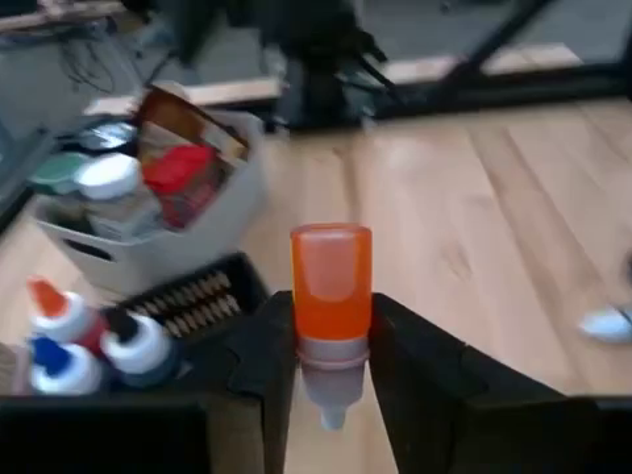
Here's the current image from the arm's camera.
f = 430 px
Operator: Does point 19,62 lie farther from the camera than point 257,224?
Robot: Yes.
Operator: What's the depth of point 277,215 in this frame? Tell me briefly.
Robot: It's roughly 43.3 centimeters from the lens.
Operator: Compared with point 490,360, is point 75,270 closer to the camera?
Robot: No.
